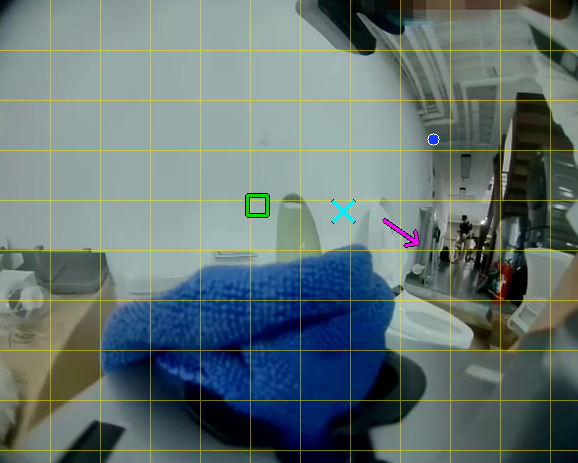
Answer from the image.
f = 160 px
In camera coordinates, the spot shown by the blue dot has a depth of 220.2 cm.
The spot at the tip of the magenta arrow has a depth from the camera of 181.1 cm.
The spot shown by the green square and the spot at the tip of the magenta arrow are 226.0 cm apart.
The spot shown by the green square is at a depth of 49.9 cm.
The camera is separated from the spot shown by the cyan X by 74.3 cm.
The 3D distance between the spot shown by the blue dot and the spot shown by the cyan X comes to 328.0 cm.
